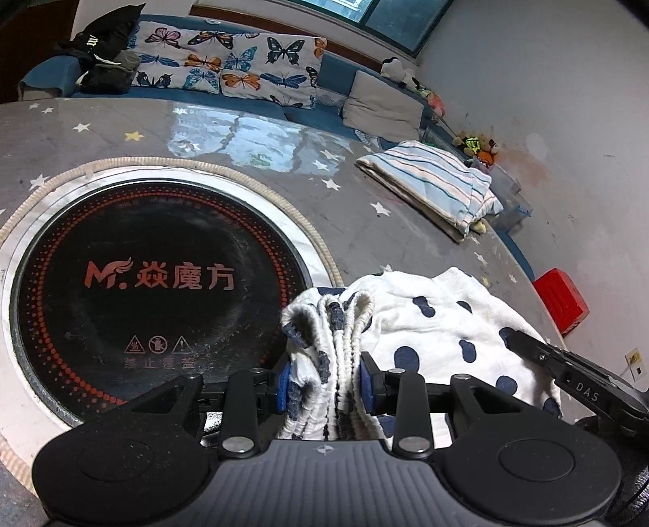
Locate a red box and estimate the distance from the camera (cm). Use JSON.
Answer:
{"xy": [561, 301], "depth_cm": 109.7}

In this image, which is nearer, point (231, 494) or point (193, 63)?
point (231, 494)

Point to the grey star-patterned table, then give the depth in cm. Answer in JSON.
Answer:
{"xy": [357, 227], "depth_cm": 32.1}

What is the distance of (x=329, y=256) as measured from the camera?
0.27 meters

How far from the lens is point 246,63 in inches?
50.30

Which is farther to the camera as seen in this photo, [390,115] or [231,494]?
[390,115]

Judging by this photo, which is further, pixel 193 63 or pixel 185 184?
pixel 193 63

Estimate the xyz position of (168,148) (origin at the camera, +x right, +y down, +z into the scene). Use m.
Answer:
(-0.172, -0.151, 0.275)

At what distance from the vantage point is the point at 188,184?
0.26 m

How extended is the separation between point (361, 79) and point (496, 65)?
43.77 inches

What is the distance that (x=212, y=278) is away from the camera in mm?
206

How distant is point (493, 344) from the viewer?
205 mm

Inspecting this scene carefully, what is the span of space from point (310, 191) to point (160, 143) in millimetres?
186

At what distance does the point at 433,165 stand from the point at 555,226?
58.58 inches

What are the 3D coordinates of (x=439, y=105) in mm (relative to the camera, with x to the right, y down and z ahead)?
(901, -1423, 1961)

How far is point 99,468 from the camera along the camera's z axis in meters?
0.04

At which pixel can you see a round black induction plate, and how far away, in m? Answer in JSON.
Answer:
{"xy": [154, 283], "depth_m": 0.182}

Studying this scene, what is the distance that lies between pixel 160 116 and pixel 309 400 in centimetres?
39.5

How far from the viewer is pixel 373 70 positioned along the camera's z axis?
5.995 ft

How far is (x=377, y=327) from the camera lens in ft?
0.57
